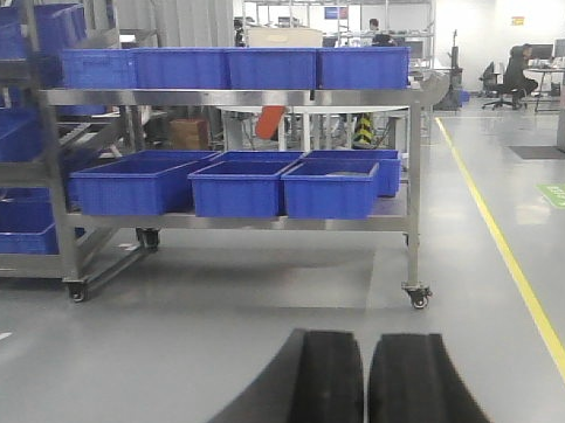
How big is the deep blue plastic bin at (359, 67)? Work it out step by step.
Actual size ≈ 33.5 cm
Edges: (318, 67), (407, 67)
Size in the image = 407 - 318 = 89 px
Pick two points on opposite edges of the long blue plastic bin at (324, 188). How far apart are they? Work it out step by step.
Actual size ≈ 35.4 cm
Edges: (284, 188), (376, 190)
Size in the image = sqrt((376 - 284)^2 + (190 - 188)^2) = 92 px
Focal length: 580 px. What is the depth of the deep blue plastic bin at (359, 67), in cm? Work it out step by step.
Depth = focal length * actual size / size in the image = 580 * 33.5 / 89 = 218.3 cm
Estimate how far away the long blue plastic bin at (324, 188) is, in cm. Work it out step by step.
Depth = focal length * actual size / size in the image = 580 * 35.4 / 92 = 223.2 cm
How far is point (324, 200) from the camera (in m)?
2.158
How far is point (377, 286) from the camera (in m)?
2.551
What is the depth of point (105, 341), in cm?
212.2
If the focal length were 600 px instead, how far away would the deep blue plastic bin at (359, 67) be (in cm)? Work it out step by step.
Depth = focal length * actual size / size in the image = 600 * 33.5 / 89 = 225.8 cm
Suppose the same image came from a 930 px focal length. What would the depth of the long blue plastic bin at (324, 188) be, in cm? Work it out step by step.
Depth = focal length * actual size / size in the image = 930 * 35.4 / 92 = 357.8 cm
